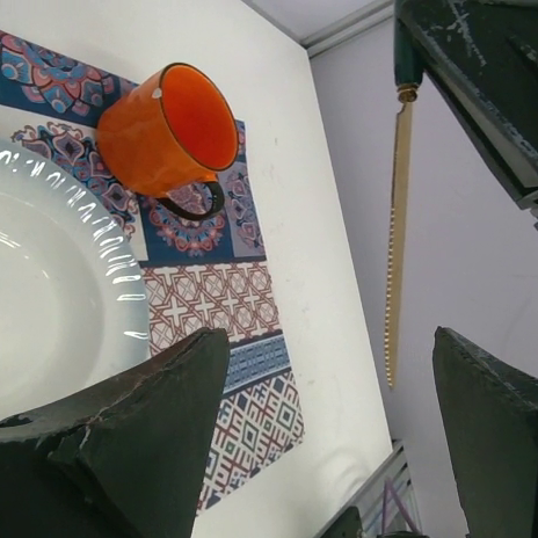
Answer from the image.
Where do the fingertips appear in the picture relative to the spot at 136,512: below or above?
Above.
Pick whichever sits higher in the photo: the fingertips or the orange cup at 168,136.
The orange cup at 168,136.
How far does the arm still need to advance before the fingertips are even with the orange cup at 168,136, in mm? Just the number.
217
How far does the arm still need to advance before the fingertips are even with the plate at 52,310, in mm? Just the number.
98
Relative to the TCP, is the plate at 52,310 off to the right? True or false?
False.
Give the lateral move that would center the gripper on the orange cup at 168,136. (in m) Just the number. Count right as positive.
-0.122
